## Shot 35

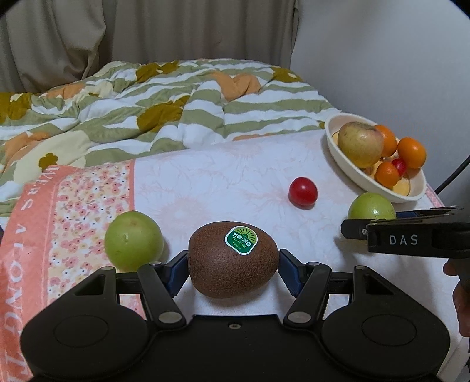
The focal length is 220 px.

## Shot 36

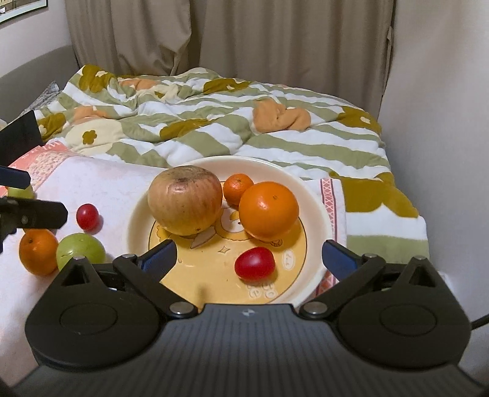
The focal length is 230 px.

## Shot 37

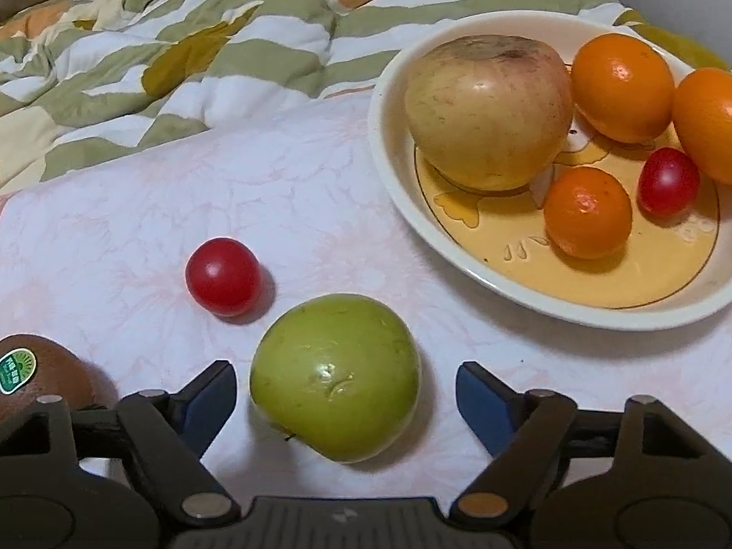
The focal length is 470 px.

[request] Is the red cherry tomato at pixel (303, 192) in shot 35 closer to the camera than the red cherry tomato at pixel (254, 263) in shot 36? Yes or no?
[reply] No.
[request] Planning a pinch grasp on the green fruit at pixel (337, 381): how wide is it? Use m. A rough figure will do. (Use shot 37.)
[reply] 0.05 meters.
